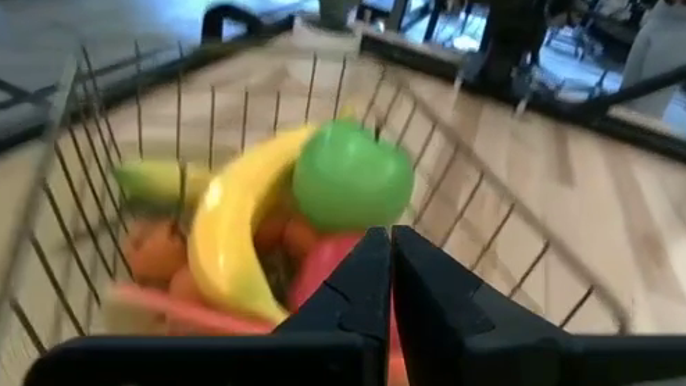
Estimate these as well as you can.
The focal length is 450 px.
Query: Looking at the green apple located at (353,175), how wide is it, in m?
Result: The green apple located at (353,175): about 0.075 m.
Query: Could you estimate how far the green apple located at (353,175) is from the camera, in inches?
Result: About 10.7 in.
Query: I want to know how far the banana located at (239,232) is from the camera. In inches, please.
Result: The banana located at (239,232) sits about 9.7 in away.
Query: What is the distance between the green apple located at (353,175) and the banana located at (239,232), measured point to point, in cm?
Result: About 7.5 cm.
